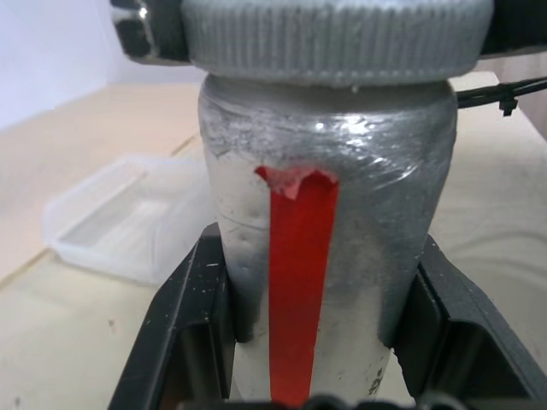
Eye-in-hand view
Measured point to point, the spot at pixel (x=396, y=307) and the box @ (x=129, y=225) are 255 mm apart.
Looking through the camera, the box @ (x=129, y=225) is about 278 mm away.
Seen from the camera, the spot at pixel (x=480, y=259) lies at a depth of 207 mm.
